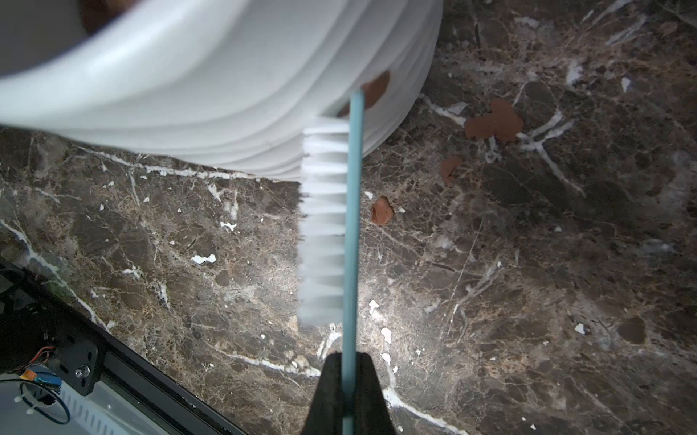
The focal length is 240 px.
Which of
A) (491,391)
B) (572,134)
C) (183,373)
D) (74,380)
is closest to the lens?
(572,134)

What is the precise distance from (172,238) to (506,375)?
0.328 m

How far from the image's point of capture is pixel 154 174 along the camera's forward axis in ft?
0.852

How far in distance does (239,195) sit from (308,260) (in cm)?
18.5

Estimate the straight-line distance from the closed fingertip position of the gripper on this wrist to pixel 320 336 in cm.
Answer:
13.8

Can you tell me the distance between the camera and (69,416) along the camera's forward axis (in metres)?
0.308

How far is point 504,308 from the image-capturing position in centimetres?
18.7

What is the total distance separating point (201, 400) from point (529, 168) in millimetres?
369

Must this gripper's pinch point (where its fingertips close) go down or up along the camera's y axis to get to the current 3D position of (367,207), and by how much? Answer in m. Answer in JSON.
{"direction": "up", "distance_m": 0.063}

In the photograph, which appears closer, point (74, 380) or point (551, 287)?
point (551, 287)

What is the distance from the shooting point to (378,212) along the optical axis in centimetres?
20.5

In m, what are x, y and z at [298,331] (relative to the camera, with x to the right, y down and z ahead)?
(-0.043, 0.094, 0.228)

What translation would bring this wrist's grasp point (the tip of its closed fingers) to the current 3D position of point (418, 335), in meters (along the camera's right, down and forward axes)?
(0.060, 0.036, 0.108)

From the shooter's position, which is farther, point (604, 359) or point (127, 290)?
point (127, 290)

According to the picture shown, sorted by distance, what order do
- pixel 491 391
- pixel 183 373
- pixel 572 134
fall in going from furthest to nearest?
pixel 183 373
pixel 491 391
pixel 572 134

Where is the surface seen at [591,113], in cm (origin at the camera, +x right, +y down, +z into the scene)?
(17.0, -7.1, 16.8)

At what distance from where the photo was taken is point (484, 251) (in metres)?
0.188

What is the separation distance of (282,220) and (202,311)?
129 mm

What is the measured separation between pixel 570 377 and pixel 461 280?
97 millimetres

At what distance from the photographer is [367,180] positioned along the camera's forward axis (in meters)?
0.207

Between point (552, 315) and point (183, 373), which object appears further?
point (183, 373)

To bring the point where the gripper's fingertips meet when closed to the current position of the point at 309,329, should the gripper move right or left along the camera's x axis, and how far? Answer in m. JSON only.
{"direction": "left", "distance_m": 0.033}

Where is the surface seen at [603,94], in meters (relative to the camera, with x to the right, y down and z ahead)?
(0.176, -0.082, 0.166)

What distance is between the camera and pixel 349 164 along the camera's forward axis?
7.0 centimetres

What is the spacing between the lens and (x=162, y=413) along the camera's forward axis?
0.274 meters

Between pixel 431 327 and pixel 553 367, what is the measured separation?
0.088 meters

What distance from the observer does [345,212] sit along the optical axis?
7.6 centimetres
